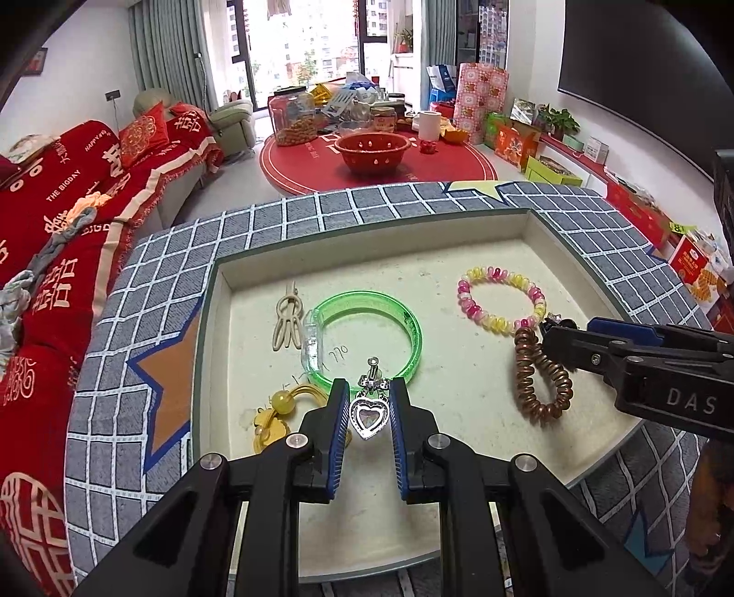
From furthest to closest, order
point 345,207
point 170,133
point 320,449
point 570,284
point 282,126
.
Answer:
point 170,133 > point 282,126 > point 345,207 > point 570,284 > point 320,449

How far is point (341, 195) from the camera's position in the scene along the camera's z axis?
12.12 inches

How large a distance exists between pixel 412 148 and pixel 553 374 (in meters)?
0.793

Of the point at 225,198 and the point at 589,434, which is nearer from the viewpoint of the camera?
the point at 589,434

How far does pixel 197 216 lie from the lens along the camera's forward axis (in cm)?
138.1

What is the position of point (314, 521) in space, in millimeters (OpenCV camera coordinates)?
(-28, 103, 112)

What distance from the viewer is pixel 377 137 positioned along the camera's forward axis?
63.4 cm

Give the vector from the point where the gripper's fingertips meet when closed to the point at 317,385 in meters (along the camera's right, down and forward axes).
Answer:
(-0.029, 0.005, 0.023)

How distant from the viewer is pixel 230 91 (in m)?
2.644

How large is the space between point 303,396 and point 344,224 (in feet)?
0.580

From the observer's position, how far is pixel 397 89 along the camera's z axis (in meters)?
3.123

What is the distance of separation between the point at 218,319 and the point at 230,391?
5.2cm

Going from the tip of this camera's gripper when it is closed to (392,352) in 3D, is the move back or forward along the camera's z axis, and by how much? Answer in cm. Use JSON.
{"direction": "forward", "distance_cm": 4.2}

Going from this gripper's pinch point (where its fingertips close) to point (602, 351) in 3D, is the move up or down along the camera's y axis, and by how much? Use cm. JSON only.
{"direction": "up", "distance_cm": 1.9}

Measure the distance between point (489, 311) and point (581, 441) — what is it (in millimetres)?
113

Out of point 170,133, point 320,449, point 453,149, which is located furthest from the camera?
point 170,133

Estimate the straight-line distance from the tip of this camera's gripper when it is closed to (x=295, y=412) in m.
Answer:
0.050

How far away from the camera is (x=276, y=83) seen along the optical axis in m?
2.944

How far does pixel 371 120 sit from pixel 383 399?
0.997 metres

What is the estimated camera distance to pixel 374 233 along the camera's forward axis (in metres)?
0.212

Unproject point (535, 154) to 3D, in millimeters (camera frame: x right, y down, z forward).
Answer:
(1224, -1183, 1599)

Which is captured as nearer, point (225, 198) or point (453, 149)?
point (453, 149)

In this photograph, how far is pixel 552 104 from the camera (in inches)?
57.53

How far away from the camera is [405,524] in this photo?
11.1 cm

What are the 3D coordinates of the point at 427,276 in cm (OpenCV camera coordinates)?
(4.4, -2.9, 21.5)

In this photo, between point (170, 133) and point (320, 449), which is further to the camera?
point (170, 133)

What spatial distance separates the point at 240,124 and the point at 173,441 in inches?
90.83
